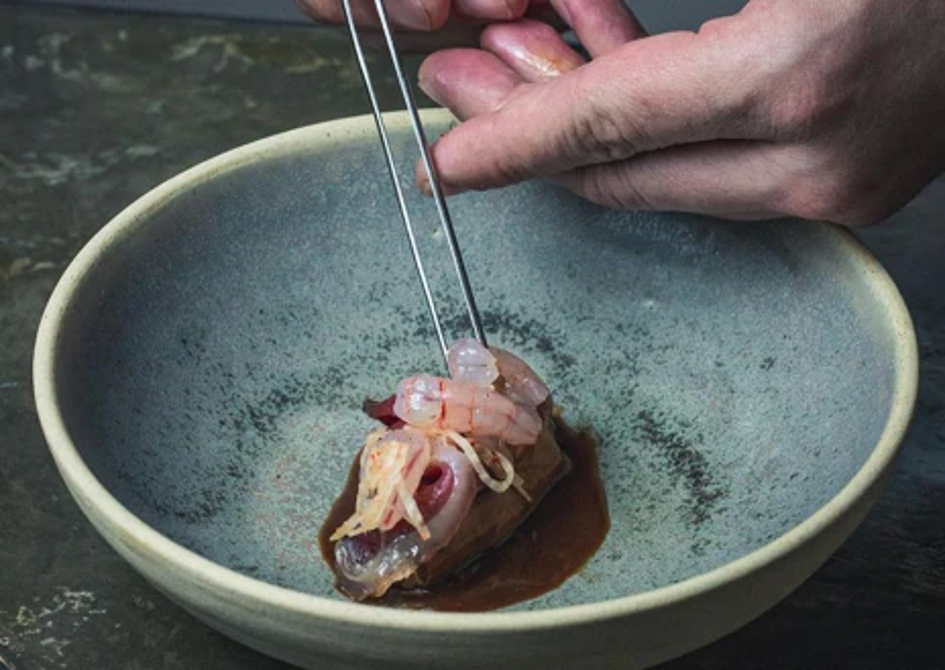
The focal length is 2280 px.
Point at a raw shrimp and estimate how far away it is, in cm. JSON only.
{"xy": [465, 410], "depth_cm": 56.7}
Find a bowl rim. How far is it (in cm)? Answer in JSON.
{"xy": [424, 618], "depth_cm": 48.2}
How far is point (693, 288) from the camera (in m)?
0.651
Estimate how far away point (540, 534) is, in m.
0.586
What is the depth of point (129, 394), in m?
0.599
